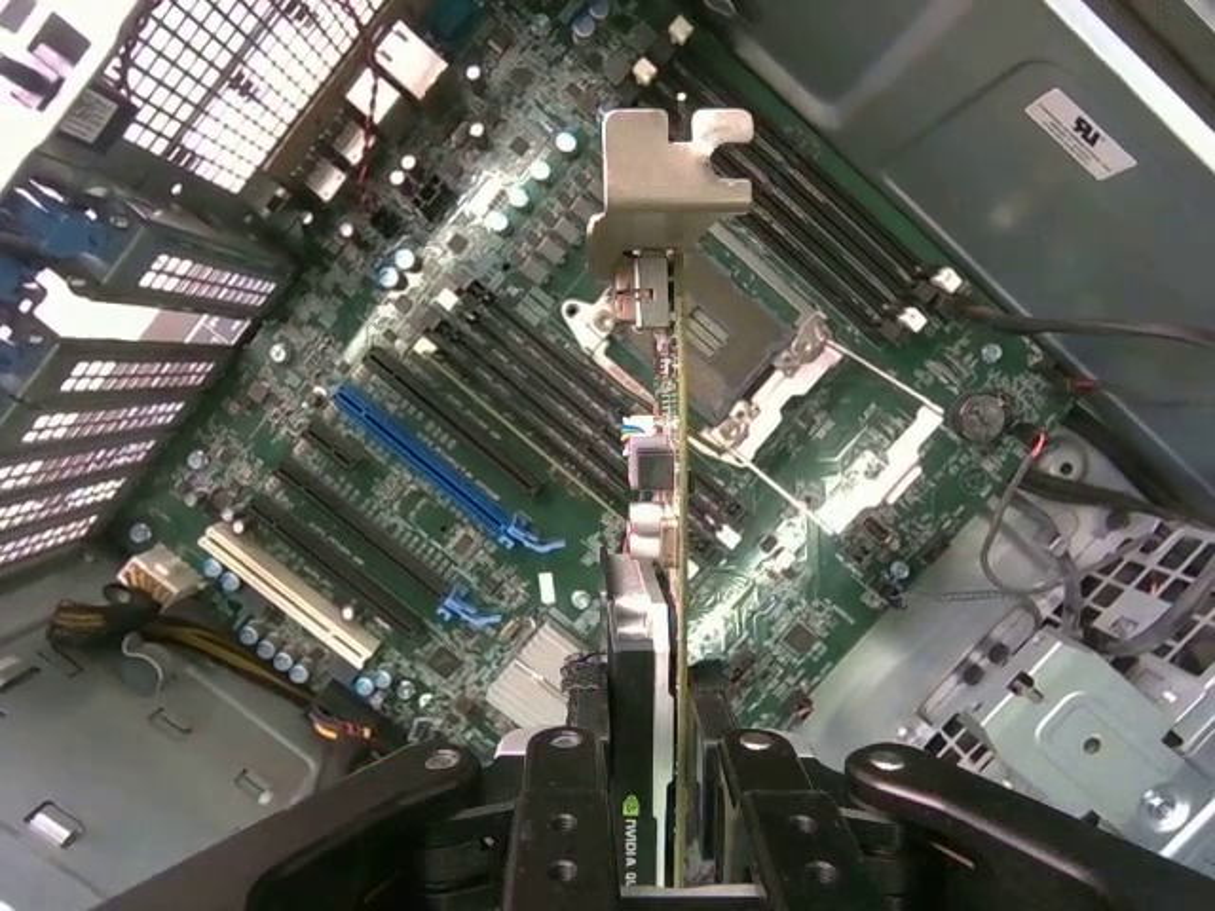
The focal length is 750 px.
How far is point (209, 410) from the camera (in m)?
0.315
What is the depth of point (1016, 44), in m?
0.192
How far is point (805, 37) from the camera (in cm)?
26.3
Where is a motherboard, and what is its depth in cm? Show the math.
Pixel: (393, 492)
Endpoints: (373, 707), (821, 142)
Size in the image = √((821 - 373)² + (707 - 142)²) = 721 px
Actual size ≈ 30.6 cm
Depth = focal length · actual size / size in the image = 750 · 30.6 / 721 = 31.8 cm
